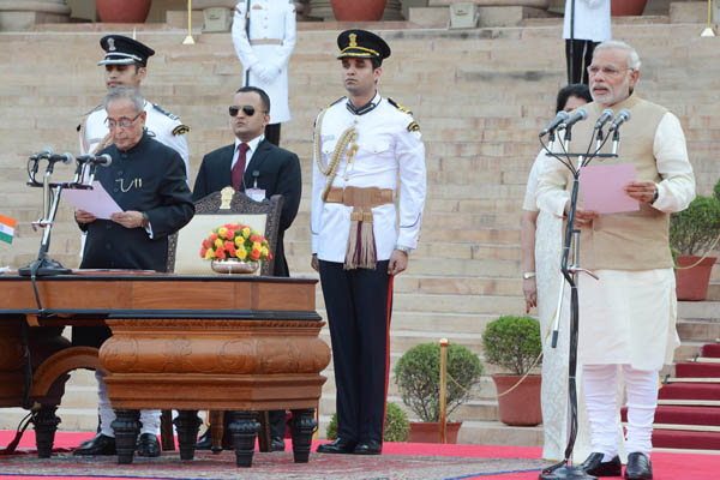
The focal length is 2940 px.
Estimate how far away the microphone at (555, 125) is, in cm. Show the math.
Edge pixels: (566, 112), (541, 137)
True size parallel to the image plane ≈ 15.1 cm
Apparent size = √((566 - 541)² + (137 - 112)²) = 35 px
Depth = focal length · true size / apparent size = 2940 · 15.1 / 35 = 1268.4 cm
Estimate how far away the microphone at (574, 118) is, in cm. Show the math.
Edge pixels: (565, 123), (586, 111)
True size parallel to the image plane ≈ 10.6 cm
Apparent size = √((586 - 565)² + (123 - 111)²) = 24 px
Depth = focal length · true size / apparent size = 2940 · 10.6 / 24 = 1298.5 cm
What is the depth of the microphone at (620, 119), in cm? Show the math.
Edge pixels: (625, 108), (614, 131)
True size parallel to the image plane ≈ 10.8 cm
Apparent size = √((625 - 614)² + (131 - 108)²) = 25 px
Depth = focal length · true size / apparent size = 2940 · 10.8 / 25 = 1270.1 cm
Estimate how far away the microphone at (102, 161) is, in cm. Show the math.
Edge pixels: (95, 160), (111, 160)
True size parallel to the image plane ≈ 7.7 cm
Apparent size = 111 - 95 = 16 px
Depth = focal length · true size / apparent size = 2940 · 7.7 / 16 = 1414.9 cm
